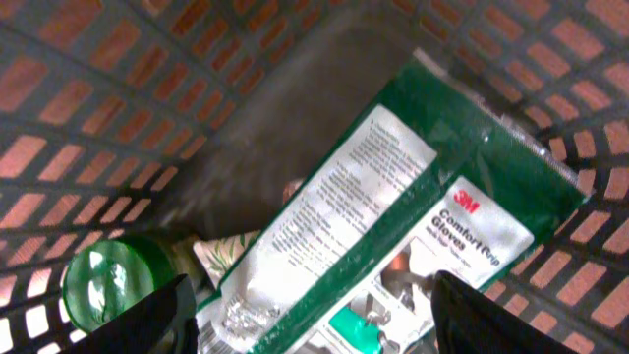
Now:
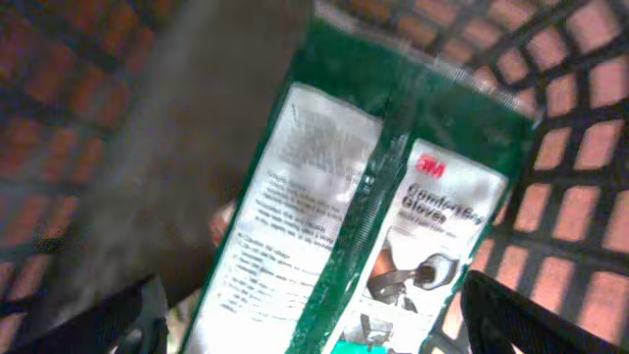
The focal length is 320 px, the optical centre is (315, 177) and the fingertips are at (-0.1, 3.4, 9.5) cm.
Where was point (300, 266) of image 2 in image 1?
[335, 237]
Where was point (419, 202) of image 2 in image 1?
[445, 225]
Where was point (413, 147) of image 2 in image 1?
[455, 181]
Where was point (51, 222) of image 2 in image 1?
[185, 150]
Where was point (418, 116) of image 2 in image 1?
[469, 158]
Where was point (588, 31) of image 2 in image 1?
out of view
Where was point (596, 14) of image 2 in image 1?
out of view
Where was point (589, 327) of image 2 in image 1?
out of view
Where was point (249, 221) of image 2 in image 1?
[311, 192]
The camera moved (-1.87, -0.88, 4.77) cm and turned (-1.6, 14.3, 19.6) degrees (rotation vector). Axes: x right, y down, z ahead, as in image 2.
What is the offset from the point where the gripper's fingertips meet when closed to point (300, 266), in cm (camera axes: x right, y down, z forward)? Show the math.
In image 1: (335, 237)
Lens distortion: small
Corrected for the turn = (335, 237) rotated by (1.6, -14.3, -19.6) degrees = (274, 232)
Shift in y = 232 - 266 = -34 px
Pixels from centre = 232 - 177 = 55 px
Depth = (focal length × move down - pixels from centre × move ahead) / shift = (320 × (-0.88) - 55 × 4.77) / (-34) = (-281.6 - 262.35) / (-34) = -543.95 / (-34) = 16.0 cm
Right of the camera = (x - centre x) × depth / focal length = (300 - 315) × 16.0 / 320 = -0.8 cm
Down from the camera = (y - centre y) × depth / focal length = (266 - 177) × 16.0 / 320 = 4.5 cm
Offset = (right, down, depth) - fingertips = (-0.8, 4.5, 16.0) - (-0.1, 3.4, 9.5) = (-0.7, 1.1, 6.5) cm
Between the fingers? no
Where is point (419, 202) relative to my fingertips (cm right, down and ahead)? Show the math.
In image 1: (445, 225)
Lens distortion: small
Corrected for the turn = (445, 225) rotated by (1.6, -14.3, -19.6) degrees = (366, 183)
Shift in x = 366 - 419 = -53 px
Pixels from centre = 366 - 315 = 51 px
Depth = (focal length × move right - pixels from centre × move ahead) / shift = (320 × (-1.87) - 51 × 4.77) / (-53) = (-598.4 - 243.27) / (-53) = -841.67 / (-53) = 15.9 cm
Right of the camera = (x - centre x) × depth / focal length = (419 - 315) × 15.9 / 320 = 5.2 cm
Down from the camera = (y - centre y) × depth / focal length = (202 - 177) × 15.9 / 320 = 1.2 cm
Offset = (right, down, depth) - fingertips = (5.2, 1.2, 15.9) - (-0.1, 3.4, 9.5) = (5.3, -2.2, 6.4) cm
Between the fingers? no
